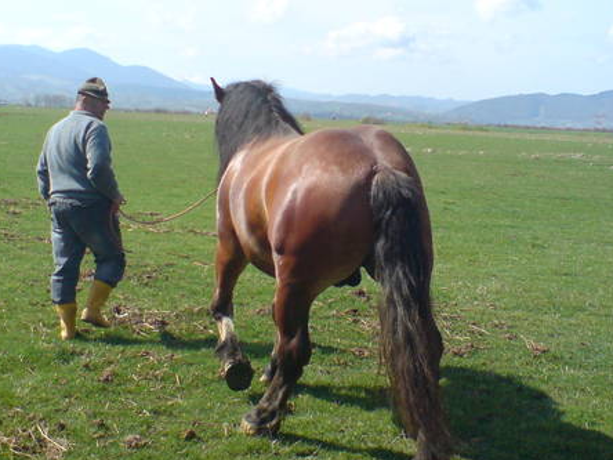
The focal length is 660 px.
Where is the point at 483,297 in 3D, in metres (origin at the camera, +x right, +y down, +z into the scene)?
(2.50, 0.95, 9.33)

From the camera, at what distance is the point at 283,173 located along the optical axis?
196 inches

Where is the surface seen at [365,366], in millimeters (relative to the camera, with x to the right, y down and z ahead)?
(580, 1342, 6585)

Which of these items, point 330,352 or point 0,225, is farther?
point 0,225

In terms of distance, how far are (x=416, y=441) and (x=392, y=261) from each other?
122 cm

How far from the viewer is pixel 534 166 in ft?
113

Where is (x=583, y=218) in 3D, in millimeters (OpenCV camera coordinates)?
(7533, -307, 17898)

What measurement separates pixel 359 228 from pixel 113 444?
2321mm

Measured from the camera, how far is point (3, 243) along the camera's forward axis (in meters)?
11.4

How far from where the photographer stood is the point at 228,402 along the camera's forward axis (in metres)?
5.61

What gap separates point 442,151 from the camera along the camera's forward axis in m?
43.6

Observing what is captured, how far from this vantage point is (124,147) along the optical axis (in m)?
35.1

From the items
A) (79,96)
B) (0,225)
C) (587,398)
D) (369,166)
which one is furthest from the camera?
(0,225)

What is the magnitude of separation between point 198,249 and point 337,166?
7824 millimetres

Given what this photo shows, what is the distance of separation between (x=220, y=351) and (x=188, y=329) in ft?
4.97

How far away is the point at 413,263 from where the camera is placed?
14.3 feet

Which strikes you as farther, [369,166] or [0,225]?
[0,225]

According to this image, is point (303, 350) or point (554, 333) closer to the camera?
point (303, 350)

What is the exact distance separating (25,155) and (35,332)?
22.9 meters

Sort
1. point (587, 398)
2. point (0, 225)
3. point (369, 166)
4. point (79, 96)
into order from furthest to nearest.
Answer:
point (0, 225) → point (79, 96) → point (587, 398) → point (369, 166)

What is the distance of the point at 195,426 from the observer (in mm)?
5144

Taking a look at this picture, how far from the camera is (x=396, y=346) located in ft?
14.2

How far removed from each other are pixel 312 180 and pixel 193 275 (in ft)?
18.8
